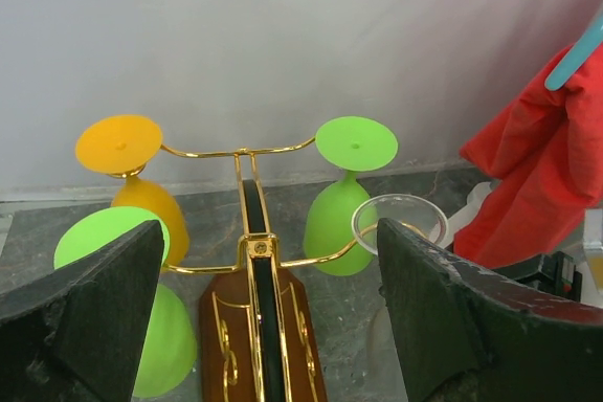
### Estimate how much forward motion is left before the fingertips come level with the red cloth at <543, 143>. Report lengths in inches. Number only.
6.9

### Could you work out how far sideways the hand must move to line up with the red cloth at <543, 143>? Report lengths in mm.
250 to the right

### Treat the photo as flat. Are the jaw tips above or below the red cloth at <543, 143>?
below

